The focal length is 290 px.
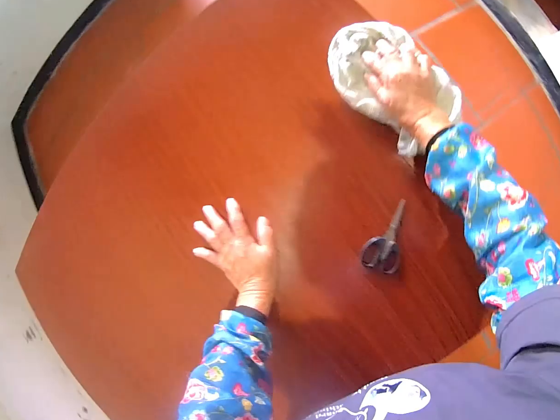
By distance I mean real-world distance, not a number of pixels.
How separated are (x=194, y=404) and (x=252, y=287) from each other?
204 millimetres

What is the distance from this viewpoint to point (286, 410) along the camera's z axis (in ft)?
1.62

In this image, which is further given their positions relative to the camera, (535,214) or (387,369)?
(387,369)

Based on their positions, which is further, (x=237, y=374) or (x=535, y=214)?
(x=237, y=374)

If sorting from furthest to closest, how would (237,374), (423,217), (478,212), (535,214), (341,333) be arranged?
(341,333)
(423,217)
(237,374)
(478,212)
(535,214)

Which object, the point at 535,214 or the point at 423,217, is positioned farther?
the point at 423,217

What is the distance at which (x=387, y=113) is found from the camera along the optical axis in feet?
1.24

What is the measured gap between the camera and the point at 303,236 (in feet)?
1.45

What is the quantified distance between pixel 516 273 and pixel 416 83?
274mm

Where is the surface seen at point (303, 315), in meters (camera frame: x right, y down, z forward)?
(0.038, 0.178, 0.459)

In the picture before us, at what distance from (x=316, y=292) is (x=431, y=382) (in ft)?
0.84

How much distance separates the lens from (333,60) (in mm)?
394

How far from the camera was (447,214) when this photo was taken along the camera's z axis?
397 millimetres

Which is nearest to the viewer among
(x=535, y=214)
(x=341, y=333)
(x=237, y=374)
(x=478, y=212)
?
(x=535, y=214)

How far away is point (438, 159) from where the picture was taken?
30.7cm

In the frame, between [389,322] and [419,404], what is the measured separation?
0.825 ft

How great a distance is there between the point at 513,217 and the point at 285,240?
0.33 meters

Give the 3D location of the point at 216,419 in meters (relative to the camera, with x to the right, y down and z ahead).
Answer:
(-0.073, 0.217, 0.235)

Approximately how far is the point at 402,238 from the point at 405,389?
0.801 ft

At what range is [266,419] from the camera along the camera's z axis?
10.81 inches

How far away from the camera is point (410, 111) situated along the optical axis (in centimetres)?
33.7

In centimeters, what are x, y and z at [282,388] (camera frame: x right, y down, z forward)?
(-0.3, 35.4, 49.2)

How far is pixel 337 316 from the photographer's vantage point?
445 millimetres
